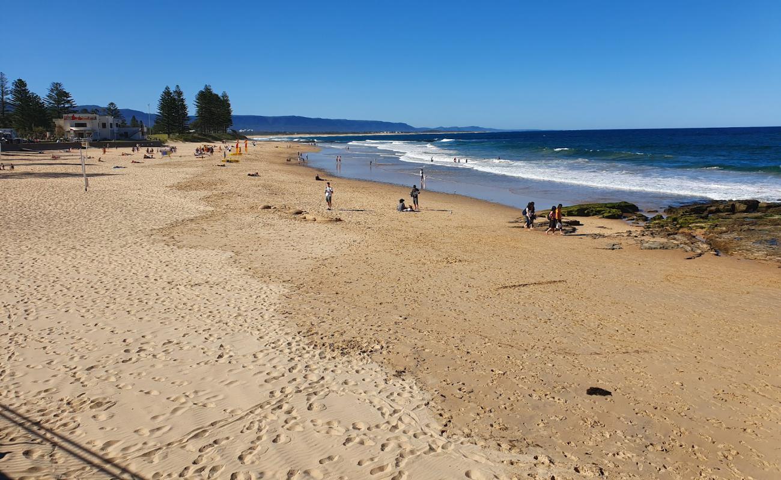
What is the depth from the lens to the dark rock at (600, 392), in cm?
636.7
